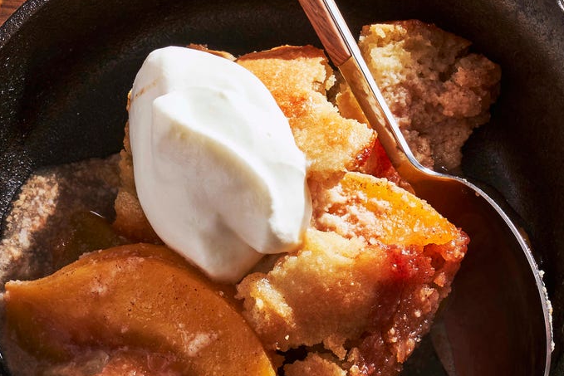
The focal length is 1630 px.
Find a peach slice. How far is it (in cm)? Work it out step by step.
Position in the image: (151, 325)
Edges: (10, 281), (276, 374)
Apparent span = √((276 - 10)² + (374 - 281)²) = 282 px
Physical span ≈ 5.9 cm
Depth = focal length · physical span / apparent span = 1630 · 5.9 / 282 = 34.1 cm
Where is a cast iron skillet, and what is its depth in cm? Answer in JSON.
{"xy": [80, 117], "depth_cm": 39.2}
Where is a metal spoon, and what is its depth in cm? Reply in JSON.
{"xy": [498, 252], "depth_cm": 35.4}
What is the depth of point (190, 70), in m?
0.35
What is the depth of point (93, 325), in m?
0.35
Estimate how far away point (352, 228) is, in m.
0.35
